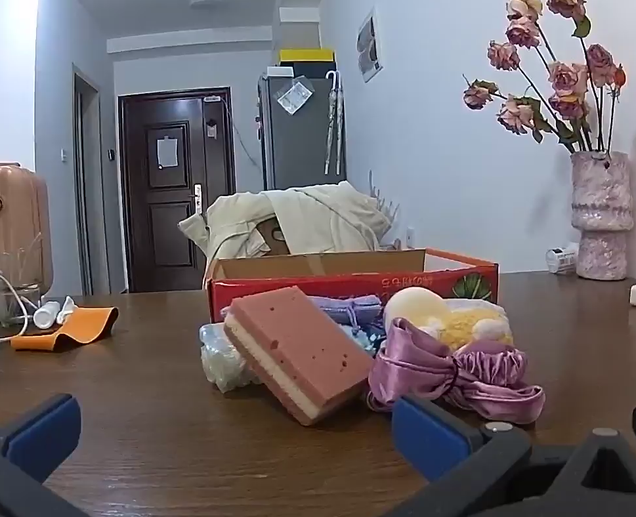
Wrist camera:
> At what distance from the camera does the dark wooden table @ <142, 431> appear?
[a] 0.19 m [b] 0.30 m
[b] 0.30 m
> Guess how far pixel <29, 371> is from the lens.
[a] 0.40 m [b] 0.23 m
[a] 0.40 m
> Estimate the distance between the camera and pixel <4, 45>.
[a] 1.31 m [b] 2.42 m
[b] 2.42 m
> Give me the range from the camera to the pink-and-cream layered sponge block @ <296, 359>.
[a] 0.20 m [b] 0.32 m
[b] 0.32 m
